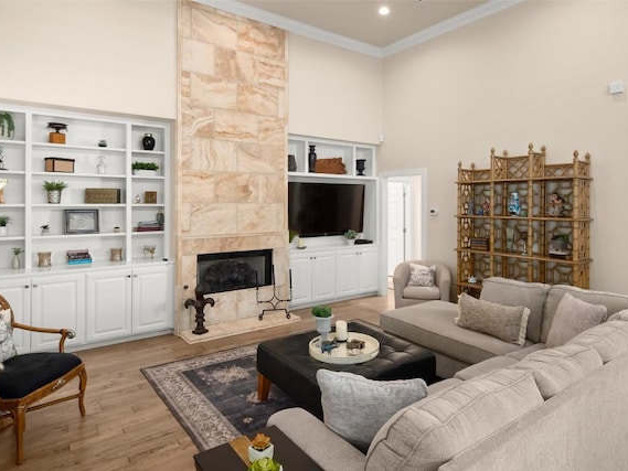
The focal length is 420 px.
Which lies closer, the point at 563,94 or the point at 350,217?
the point at 563,94

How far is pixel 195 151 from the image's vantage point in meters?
5.15

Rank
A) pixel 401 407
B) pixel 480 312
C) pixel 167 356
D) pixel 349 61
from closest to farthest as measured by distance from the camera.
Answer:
1. pixel 401 407
2. pixel 480 312
3. pixel 167 356
4. pixel 349 61

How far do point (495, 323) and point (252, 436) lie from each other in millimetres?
2027

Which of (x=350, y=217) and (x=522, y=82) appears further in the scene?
(x=350, y=217)

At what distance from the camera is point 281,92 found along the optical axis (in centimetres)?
586

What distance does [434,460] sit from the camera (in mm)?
1181

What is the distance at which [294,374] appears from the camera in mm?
2877

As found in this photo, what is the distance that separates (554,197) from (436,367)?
254 cm

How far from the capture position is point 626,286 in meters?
4.28

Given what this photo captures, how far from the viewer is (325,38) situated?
6.31m

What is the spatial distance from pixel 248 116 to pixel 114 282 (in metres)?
2.63

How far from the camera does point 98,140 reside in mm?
4975

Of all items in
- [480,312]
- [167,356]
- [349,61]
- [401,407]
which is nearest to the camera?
[401,407]

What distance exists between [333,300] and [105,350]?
3.32 meters

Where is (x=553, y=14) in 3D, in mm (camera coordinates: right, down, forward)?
(2730, -2515, 4737)

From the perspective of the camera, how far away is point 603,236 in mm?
4439

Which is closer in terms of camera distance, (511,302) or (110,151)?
(511,302)

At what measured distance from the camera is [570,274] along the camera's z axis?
15.3ft

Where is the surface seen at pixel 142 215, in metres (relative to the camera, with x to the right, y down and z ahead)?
(-2.13, -0.25, 5.32)

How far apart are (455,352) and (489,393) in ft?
6.80

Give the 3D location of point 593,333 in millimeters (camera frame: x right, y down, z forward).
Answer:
(1423, 500, 2113)

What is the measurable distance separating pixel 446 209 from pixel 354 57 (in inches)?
111
